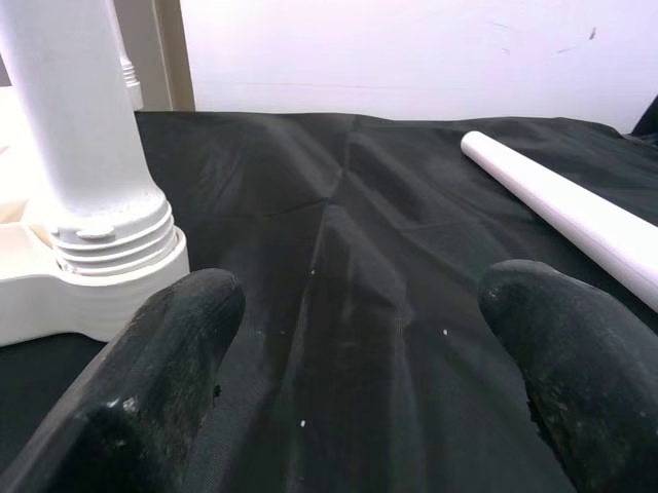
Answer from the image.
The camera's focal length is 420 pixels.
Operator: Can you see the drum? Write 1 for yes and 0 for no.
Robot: 0
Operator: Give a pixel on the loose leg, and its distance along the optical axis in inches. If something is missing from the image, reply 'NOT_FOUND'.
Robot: (565, 211), 9 inches
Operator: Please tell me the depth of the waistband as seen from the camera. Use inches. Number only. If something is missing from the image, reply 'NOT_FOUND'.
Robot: NOT_FOUND
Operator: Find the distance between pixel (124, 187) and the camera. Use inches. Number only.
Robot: 6
